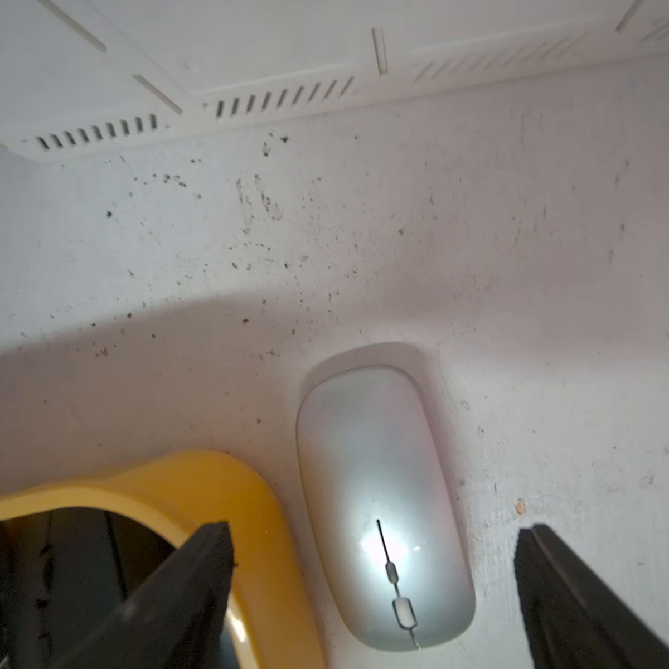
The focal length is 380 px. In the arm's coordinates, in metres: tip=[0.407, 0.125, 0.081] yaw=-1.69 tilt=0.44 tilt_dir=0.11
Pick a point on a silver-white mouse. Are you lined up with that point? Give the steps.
Silver-white mouse: pixel (378, 503)
Going straight down, the gripper lands at: (398, 468)
Gap right in the picture ≈ -0.008 m
Gap up in the picture ≈ -0.012 m
Picture right, in the arm's axes = (cos(yaw), sin(yaw)) = (cos(-1.69), sin(-1.69)) = (-0.119, -0.993)
Picture up, in the arm's axes = (-sin(yaw), cos(yaw)) = (0.993, -0.119)
Move = gap right × picture right + gap up × picture up = -0.008 × (-0.119, -0.993) + (-0.012) × (0.993, -0.119) = (-0.011, 0.009) m
Target = tip + move = (0.407, 0.125) + (-0.011, 0.009) = (0.396, 0.134) m
Distance to move = √((-0.011)² + 0.009²) = 0.014 m
Lined up (within 0.02 m)? 0.014 < 0.02, so yes
